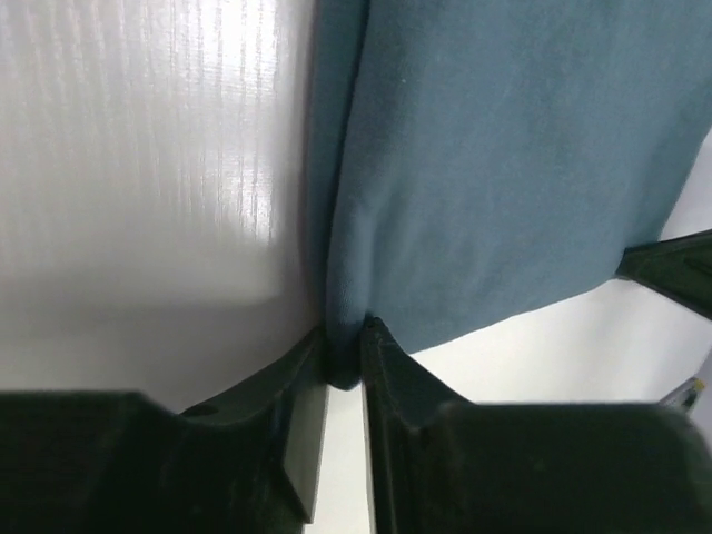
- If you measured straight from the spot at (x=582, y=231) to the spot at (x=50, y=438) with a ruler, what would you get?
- About 9.3 inches.
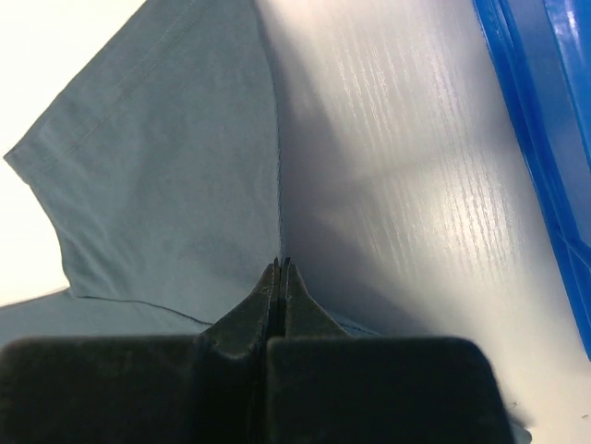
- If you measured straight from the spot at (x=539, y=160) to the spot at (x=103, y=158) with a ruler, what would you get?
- About 9.5 inches.
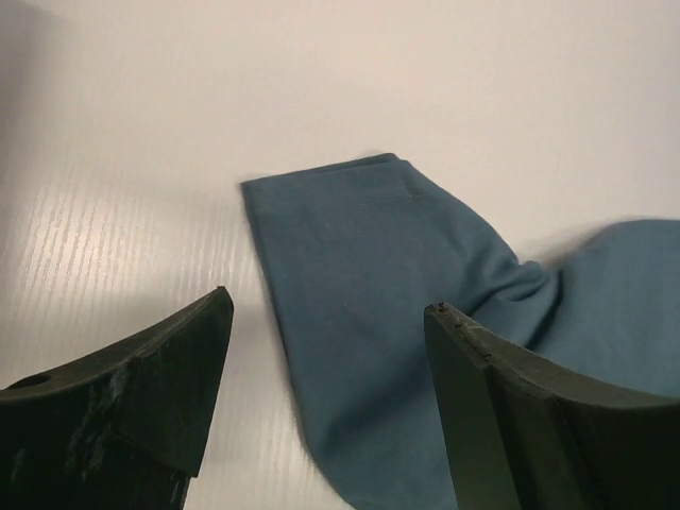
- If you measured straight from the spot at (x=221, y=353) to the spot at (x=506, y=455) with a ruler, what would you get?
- About 4.1 inches.
